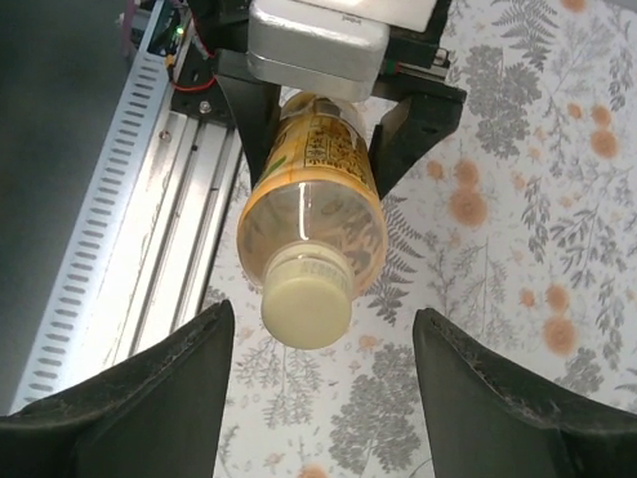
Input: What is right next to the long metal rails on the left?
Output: A perforated pale strip
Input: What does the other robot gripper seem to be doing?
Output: Holding a bottle
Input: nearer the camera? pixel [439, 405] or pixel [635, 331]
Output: Pixel [439, 405].
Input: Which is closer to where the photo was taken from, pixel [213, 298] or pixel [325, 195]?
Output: Pixel [325, 195].
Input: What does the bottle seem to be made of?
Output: Clear plastic
